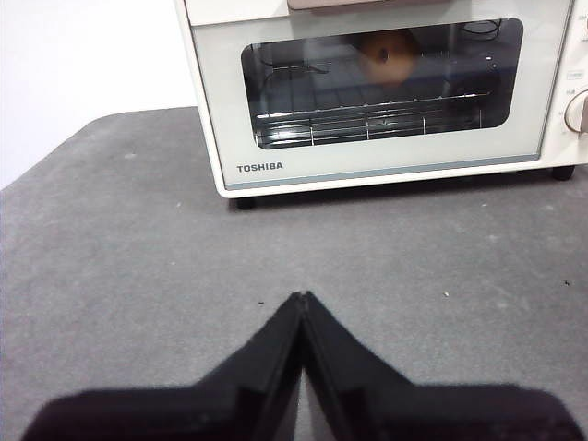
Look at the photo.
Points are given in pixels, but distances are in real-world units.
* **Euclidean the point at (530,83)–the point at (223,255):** 29.8 cm
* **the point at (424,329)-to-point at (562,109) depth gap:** 8.6 cm
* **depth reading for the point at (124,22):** 71.0 cm
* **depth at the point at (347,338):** 9.7 cm
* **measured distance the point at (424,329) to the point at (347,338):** 19.4 cm
